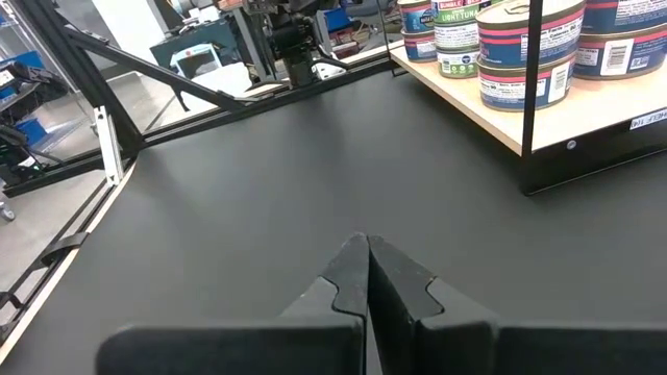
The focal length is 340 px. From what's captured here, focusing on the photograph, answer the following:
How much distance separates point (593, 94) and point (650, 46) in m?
0.055

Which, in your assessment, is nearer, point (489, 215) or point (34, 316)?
point (489, 215)

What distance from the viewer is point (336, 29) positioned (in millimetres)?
3462

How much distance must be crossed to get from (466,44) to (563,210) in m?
0.220

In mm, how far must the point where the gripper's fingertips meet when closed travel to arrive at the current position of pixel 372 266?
24

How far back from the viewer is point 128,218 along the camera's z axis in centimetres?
46.2

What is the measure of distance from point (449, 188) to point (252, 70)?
2554mm

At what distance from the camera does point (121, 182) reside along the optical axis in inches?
22.57

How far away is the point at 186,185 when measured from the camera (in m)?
0.490

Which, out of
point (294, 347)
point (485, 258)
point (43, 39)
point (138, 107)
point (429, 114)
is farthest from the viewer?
point (138, 107)

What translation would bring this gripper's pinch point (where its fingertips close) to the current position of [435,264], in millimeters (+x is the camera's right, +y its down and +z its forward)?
(69, 40, 154)

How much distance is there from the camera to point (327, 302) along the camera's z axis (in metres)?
0.064

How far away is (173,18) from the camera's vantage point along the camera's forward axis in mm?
2937

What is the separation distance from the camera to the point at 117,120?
62.4cm

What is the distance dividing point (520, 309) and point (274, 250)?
21.0 cm

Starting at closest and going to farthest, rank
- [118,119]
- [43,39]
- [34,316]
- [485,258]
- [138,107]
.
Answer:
[485,258]
[34,316]
[43,39]
[118,119]
[138,107]

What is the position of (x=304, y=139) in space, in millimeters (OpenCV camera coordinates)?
(-42, -75, 504)

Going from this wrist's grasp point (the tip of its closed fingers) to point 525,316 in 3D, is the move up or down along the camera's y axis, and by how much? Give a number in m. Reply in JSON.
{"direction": "down", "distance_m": 0.062}

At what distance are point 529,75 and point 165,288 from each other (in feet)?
1.182

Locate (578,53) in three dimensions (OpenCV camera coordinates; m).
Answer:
(0.234, -0.129, 0.318)

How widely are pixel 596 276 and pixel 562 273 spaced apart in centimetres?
1.9

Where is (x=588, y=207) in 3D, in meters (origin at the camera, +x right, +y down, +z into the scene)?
(0.201, 0.015, 0.264)

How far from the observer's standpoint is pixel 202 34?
7.619ft

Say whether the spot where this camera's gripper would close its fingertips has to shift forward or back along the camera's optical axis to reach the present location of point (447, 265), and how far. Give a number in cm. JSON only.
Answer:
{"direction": "forward", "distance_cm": 14.9}

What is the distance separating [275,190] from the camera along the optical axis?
41.4 centimetres

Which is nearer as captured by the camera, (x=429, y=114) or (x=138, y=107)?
(x=429, y=114)

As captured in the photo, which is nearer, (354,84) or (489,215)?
(489,215)
